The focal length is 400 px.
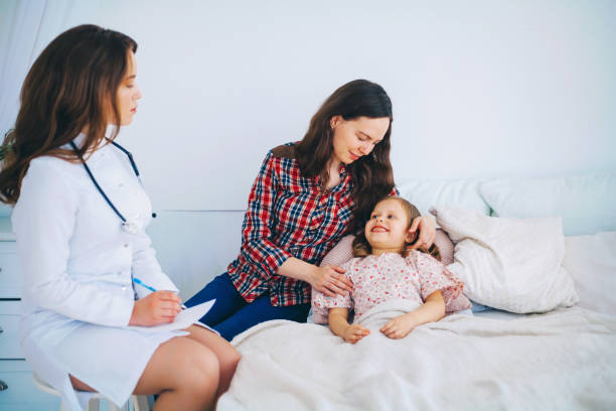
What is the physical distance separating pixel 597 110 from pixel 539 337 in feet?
4.84

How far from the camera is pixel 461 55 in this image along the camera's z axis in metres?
1.98

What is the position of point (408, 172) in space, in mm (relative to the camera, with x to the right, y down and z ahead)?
(523, -171, 2066)

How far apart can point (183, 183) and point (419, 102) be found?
1.27 m

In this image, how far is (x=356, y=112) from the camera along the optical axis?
4.70 feet

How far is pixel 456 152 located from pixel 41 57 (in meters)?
1.78

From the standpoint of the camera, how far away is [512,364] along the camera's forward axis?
1.00 metres

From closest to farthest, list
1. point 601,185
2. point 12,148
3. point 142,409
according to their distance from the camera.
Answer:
point 12,148 → point 142,409 → point 601,185

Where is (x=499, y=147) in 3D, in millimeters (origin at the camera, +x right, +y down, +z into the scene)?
(985, -297, 2033)

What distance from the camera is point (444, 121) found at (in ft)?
6.63

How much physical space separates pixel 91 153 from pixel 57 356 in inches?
18.4

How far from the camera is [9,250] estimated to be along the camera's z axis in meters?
1.60

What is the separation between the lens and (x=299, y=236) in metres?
1.56

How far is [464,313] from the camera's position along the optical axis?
4.58 ft

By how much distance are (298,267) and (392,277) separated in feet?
1.09

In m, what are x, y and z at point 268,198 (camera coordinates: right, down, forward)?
(-0.16, -0.03, 1.55)

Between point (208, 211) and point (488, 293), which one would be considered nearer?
point (488, 293)

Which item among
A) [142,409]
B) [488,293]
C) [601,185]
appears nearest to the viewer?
[142,409]

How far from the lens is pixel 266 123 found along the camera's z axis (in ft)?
6.57

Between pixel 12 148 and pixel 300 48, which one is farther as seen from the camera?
pixel 300 48

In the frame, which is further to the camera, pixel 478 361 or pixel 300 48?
pixel 300 48

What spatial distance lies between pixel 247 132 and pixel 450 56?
3.56ft

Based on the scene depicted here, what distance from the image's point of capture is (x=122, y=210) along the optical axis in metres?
1.00
